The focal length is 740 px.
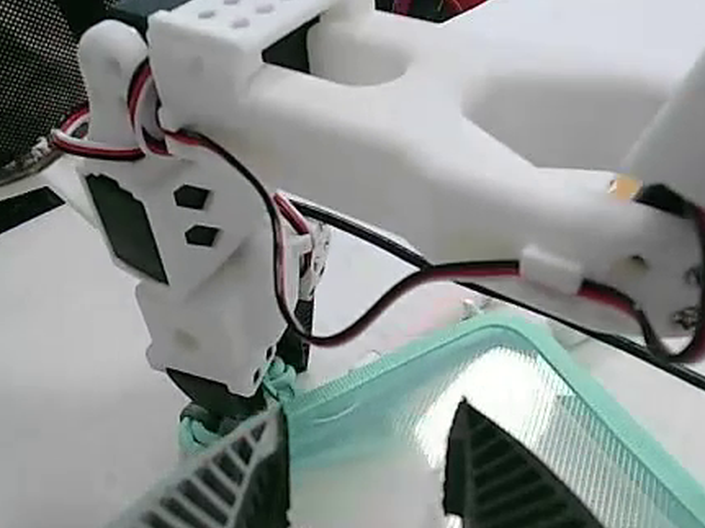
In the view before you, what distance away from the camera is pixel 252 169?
0.18 m

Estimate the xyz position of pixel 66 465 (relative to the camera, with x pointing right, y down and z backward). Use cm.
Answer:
(-12.0, 8.5, -30.6)

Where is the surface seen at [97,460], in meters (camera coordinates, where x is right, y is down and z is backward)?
(-0.107, 0.082, -0.305)

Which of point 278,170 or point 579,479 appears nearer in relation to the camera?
point 278,170

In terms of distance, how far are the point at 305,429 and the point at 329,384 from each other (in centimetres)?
2.2

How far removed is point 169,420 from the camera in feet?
1.04

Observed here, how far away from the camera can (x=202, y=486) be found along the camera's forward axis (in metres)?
0.10

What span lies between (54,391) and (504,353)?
20.7 cm

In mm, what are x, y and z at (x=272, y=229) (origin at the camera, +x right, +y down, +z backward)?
(-24, -10, -216)

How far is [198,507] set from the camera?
0.10 meters

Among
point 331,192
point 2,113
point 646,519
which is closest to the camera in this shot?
point 331,192

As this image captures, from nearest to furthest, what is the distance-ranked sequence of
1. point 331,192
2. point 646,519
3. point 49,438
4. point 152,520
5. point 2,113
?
point 152,520
point 331,192
point 646,519
point 49,438
point 2,113

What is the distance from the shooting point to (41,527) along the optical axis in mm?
282

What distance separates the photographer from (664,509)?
239 millimetres

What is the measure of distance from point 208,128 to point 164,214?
37 millimetres

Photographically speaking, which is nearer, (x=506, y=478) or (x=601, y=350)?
(x=506, y=478)

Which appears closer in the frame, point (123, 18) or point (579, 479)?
point (123, 18)

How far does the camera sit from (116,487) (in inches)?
11.48

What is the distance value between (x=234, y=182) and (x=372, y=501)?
136mm

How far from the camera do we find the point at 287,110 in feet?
0.55

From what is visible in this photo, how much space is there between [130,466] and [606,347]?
0.20m

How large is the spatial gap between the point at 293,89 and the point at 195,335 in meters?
0.10

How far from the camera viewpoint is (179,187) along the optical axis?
0.20m
